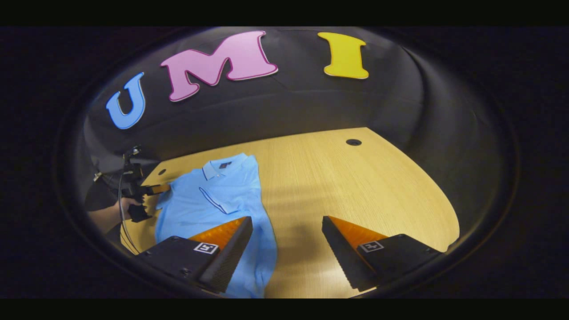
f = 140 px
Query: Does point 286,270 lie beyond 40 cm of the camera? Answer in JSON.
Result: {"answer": false}
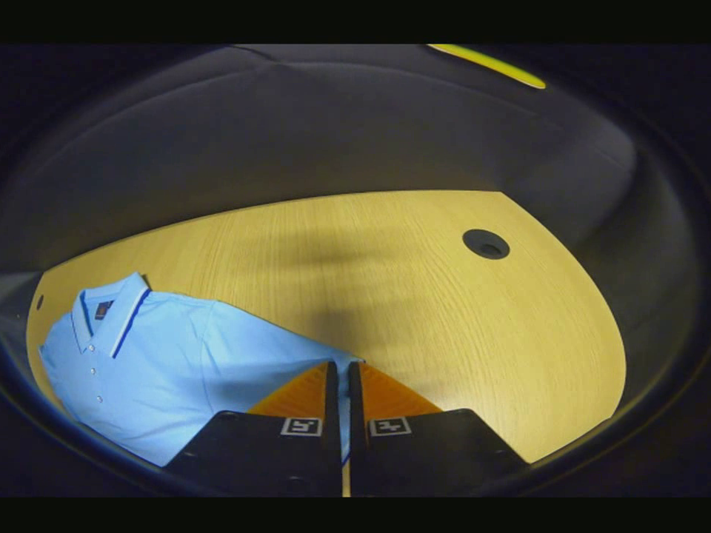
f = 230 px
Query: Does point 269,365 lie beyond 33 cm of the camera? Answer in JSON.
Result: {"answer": false}
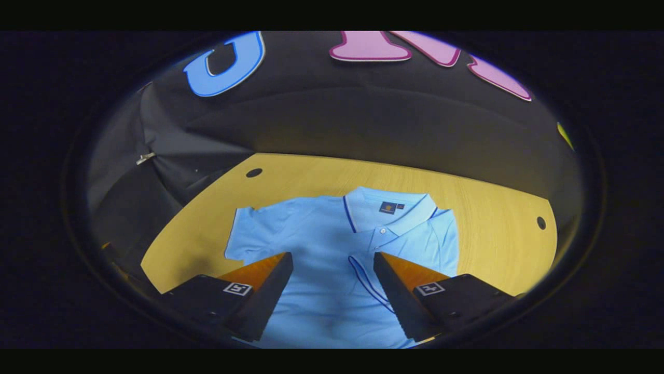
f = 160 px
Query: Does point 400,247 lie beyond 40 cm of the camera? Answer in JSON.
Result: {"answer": false}
